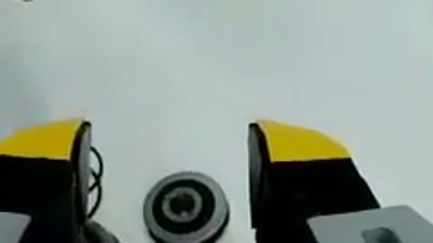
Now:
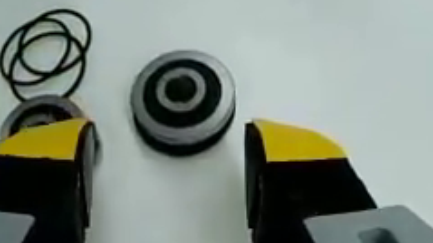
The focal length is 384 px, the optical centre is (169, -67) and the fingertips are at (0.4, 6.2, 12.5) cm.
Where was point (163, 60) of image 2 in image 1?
[166, 182]
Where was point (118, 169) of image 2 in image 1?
out of view
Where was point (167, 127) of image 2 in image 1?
[175, 234]
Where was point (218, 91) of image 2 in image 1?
[212, 203]
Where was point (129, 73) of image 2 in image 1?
[140, 195]
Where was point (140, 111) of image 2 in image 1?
[152, 224]
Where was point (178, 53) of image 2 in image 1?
[177, 175]
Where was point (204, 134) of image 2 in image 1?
[205, 235]
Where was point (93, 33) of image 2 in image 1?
[104, 162]
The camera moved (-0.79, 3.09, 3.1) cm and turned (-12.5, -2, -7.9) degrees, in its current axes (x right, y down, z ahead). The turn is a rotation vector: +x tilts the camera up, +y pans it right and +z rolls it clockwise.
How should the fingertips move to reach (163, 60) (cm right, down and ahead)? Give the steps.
In image 1: (166, 182)
Lens distortion: too large to triangulate
Estimated depth ~ 15.3 cm
Right of the camera ~ -0.2 cm
Down from the camera ~ 5.3 cm
From the fingertips = (right, down, depth) - fingertips = (-0.2, 5.3, 15.3) - (0.4, 6.2, 12.5) = (-0.6, -0.9, 2.8) cm
Between the fingers? no
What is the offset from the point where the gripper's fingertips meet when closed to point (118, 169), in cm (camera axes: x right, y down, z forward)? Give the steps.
In image 1: out of view, so can't triangulate
Estimated depth ~ 13.5 cm
Right of the camera ~ -2.1 cm
Down from the camera ~ 9.6 cm
From the fingertips = (right, down, depth) - fingertips = (-2.1, 9.6, 13.5) - (0.4, 6.2, 12.5) = (-2.5, 3.4, 1.0) cm
Between the fingers? no
